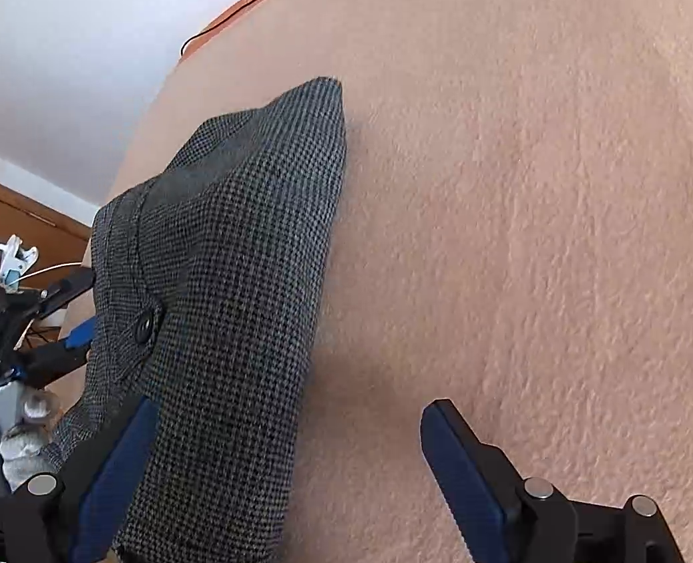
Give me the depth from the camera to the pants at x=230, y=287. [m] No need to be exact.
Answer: ~0.15 m
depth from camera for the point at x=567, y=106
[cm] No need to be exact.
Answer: ~14 cm
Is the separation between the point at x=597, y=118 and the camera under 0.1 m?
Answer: nope
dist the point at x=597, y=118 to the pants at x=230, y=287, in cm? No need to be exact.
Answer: ~16 cm
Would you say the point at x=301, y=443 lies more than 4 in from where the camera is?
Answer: yep
